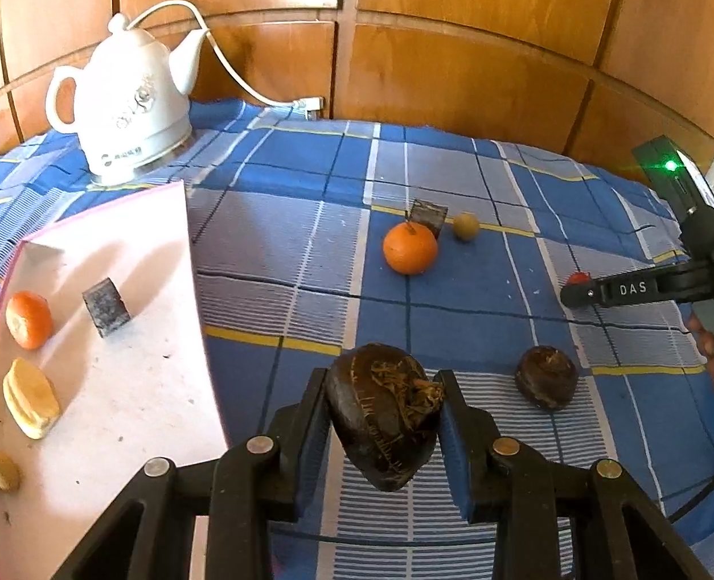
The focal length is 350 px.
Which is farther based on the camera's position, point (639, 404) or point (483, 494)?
point (639, 404)

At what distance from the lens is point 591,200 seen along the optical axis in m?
0.38

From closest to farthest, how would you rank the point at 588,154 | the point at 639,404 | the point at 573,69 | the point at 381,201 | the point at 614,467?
the point at 614,467, the point at 639,404, the point at 381,201, the point at 573,69, the point at 588,154

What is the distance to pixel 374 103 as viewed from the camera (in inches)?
18.32

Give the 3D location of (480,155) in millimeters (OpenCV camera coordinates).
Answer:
(160, -177, 415)

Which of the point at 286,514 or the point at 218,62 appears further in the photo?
the point at 218,62

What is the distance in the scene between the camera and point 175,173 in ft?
1.09

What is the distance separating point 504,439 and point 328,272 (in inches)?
7.69

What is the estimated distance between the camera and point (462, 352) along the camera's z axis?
0.22 metres

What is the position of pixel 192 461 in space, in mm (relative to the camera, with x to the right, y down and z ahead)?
(-87, 88, 151)

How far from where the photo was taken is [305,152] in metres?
0.38

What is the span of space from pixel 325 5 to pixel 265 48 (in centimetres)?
10.8

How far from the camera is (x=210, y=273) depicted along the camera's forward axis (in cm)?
24.2

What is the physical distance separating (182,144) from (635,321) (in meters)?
0.53

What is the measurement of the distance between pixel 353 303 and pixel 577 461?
0.596 ft

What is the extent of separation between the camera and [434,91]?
0.44m

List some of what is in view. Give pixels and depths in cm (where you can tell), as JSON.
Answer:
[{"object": "small tan fruit", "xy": [1, 471]}, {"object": "dark-skinned slice", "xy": [385, 417], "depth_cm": 9.6}, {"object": "white kettle", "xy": [128, 112], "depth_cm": 28.1}, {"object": "wooden panelled wall", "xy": [470, 4], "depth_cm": 33.4}, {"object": "white tray", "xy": [145, 345], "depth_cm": 19.4}]

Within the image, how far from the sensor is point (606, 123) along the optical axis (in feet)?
1.39
